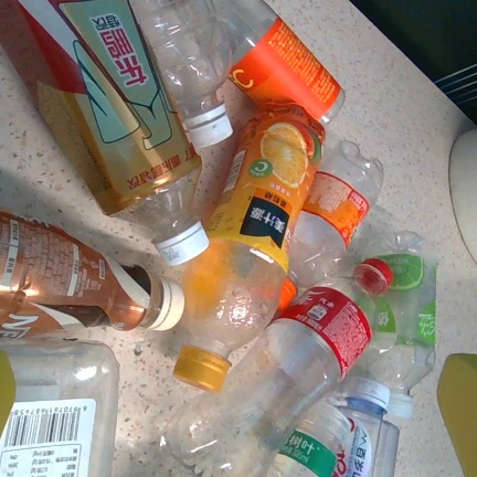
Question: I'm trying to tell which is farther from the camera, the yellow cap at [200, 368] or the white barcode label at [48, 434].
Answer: the yellow cap

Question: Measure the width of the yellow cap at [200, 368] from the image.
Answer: 1.9cm

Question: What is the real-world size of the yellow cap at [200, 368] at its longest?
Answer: 2.9cm

